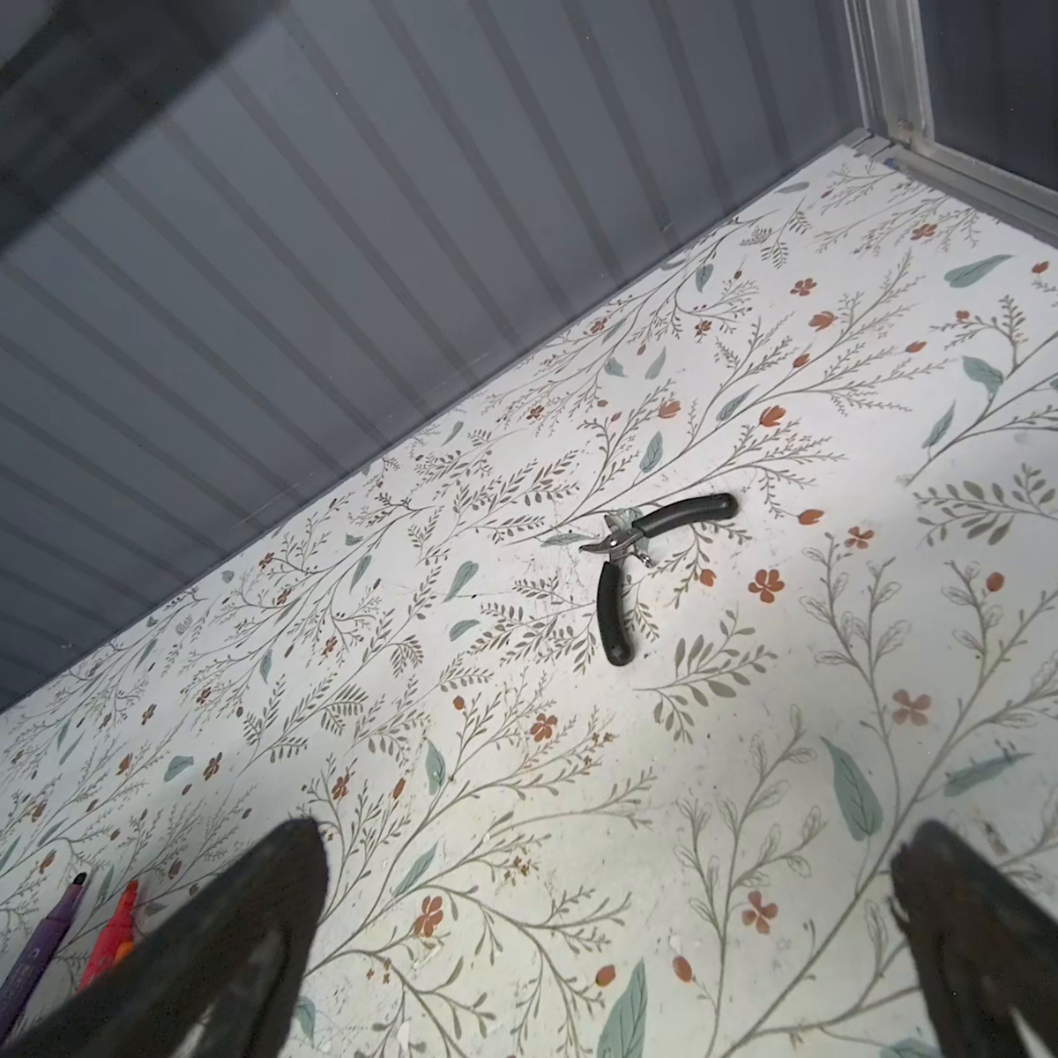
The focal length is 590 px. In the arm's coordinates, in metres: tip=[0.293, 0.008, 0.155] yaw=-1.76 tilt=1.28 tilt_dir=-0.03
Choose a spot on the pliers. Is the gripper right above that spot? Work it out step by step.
Pliers: pixel (705, 509)
Spot straight below the gripper: (822, 992)
Gap right in the image ≈ -0.008 m
Gap up in the image ≈ 0.191 m
Image right, in the arm's axes = (cos(yaw), sin(yaw)) = (cos(-1.76), sin(-1.76)) = (-0.188, -0.982)
Image up, in the arm's axes = (-sin(yaw), cos(yaw)) = (0.982, -0.188)
Move = gap right · image right + gap up · image up = -0.008 · (-0.188, -0.982) + 0.191 · (0.982, -0.188) = (0.189, -0.028) m
New position = tip + move = (0.293, 0.008) + (0.189, -0.028) = (0.482, -0.020) m
Distance to move = √(0.189² + (-0.028)²) = 0.191 m
Lined up (within 0.02 m)? 0.191 ≥ 0.02, so no
